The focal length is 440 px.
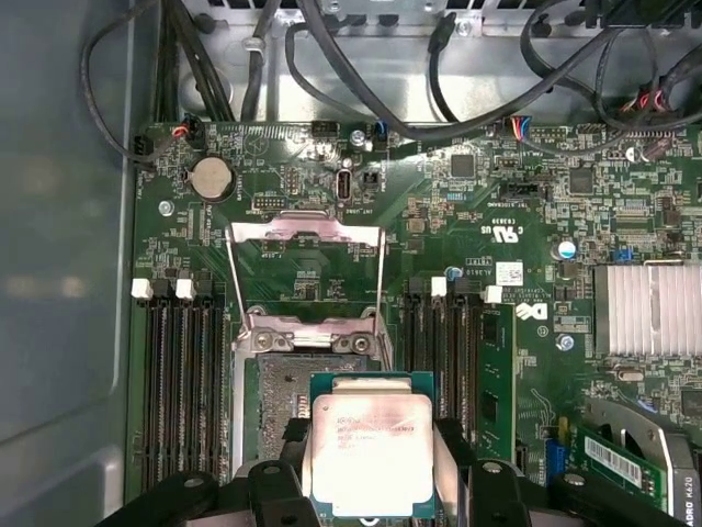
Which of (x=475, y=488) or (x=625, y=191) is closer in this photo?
(x=475, y=488)

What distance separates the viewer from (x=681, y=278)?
0.200 metres

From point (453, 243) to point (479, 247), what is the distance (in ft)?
0.042

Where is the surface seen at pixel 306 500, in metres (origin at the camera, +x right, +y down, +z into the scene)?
(-0.009, 0.051, 0.095)

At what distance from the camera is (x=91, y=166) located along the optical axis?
18.4 centimetres

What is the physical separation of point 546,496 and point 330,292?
0.418 ft

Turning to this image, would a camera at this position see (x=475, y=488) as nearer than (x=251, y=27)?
Yes

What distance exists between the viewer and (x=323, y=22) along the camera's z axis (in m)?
0.153

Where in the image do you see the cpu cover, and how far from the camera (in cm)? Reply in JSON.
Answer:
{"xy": [305, 231], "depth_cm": 21.1}

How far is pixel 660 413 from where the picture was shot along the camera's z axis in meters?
0.204

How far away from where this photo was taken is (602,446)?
165 millimetres

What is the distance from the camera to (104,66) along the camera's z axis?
0.192 metres

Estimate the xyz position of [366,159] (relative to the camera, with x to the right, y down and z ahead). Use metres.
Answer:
(0.009, -0.054, 0.215)

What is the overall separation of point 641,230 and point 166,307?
0.763 feet

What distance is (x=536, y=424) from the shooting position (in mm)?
205

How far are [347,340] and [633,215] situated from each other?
15.2cm

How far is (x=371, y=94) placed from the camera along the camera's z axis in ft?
0.577

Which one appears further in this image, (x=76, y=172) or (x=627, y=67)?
(x=627, y=67)
